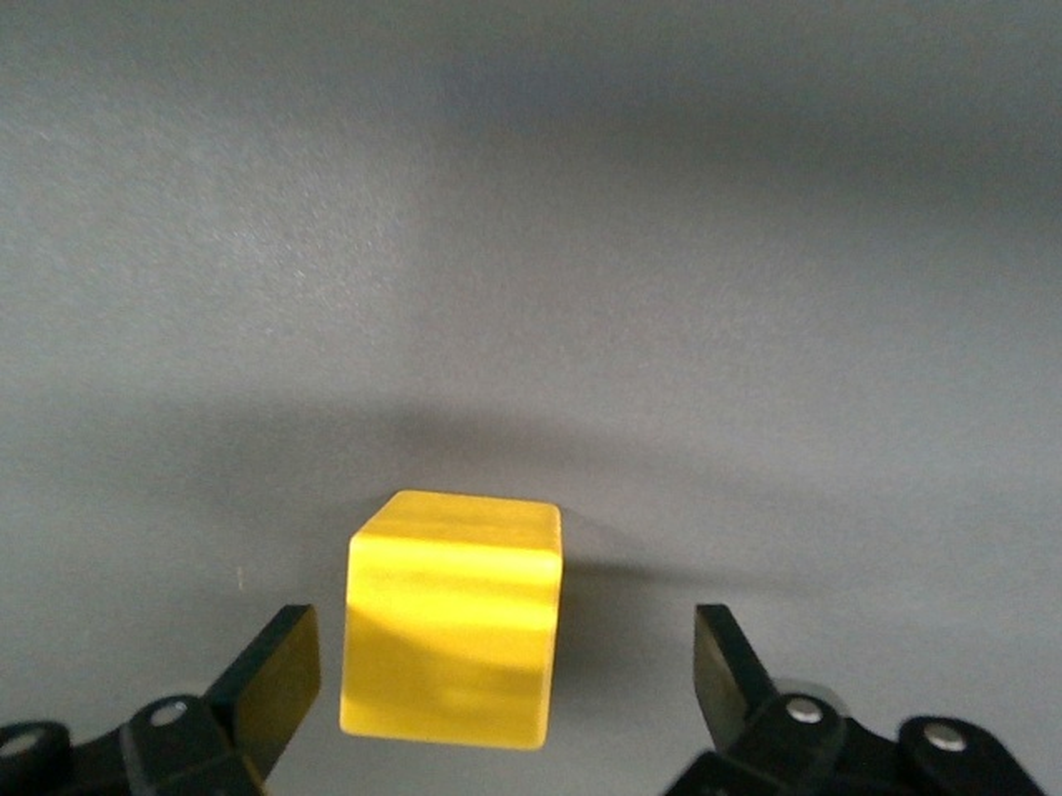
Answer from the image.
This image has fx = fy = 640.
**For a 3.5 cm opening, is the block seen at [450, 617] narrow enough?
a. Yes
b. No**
b

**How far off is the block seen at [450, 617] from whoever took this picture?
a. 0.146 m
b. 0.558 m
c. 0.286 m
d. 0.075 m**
a

